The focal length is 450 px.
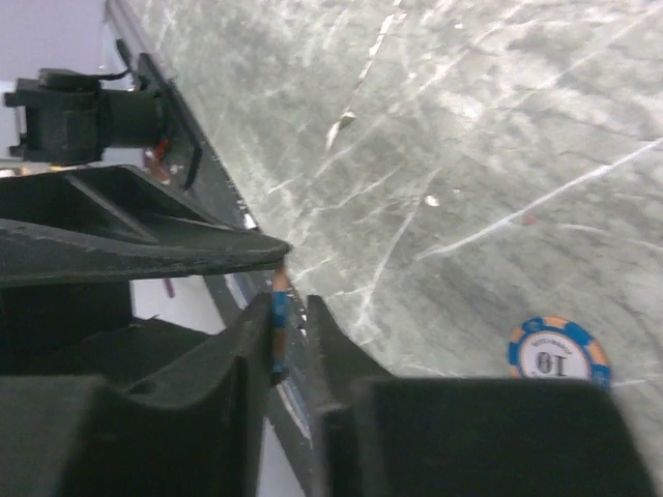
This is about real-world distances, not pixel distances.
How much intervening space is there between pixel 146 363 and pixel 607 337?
16.8 cm

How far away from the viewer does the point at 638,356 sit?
168 mm

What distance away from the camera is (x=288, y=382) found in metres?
0.353

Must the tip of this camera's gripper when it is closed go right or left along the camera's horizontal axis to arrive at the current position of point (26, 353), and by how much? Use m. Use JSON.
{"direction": "left", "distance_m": 0.089}

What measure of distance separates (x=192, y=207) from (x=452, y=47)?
146 millimetres

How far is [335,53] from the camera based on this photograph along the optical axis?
277 millimetres

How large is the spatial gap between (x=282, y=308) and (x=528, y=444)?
104 mm

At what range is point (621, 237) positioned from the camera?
169 mm

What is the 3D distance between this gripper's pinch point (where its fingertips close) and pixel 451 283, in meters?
0.109

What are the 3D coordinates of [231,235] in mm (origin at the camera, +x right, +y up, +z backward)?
(-31, 4, -138)

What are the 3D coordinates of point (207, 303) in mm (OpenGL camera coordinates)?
(-130, -58, -464)

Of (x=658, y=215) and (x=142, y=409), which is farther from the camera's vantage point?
(x=658, y=215)

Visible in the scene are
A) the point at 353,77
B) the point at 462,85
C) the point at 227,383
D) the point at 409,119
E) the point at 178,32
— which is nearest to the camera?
the point at 227,383

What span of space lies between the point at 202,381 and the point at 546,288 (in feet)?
0.528

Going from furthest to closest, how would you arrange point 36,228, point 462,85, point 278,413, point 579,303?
point 278,413, point 462,85, point 579,303, point 36,228

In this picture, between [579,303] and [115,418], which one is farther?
[579,303]

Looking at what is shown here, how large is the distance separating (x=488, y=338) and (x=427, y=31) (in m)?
0.152

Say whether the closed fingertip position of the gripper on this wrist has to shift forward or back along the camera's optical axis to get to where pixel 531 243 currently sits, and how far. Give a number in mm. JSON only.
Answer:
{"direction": "forward", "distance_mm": 46}

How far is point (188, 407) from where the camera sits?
46 millimetres

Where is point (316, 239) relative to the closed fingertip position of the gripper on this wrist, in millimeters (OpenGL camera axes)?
(3, 24, -163)

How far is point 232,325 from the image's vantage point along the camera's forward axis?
10.8 cm

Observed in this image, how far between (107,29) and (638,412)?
77.5cm

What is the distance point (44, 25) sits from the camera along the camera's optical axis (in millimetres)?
621

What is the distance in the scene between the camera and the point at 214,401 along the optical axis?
62 millimetres

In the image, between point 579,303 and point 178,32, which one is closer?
point 579,303

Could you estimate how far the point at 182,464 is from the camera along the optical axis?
0.053m

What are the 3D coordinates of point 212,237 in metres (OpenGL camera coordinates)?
(-0.036, 0.003, -0.136)
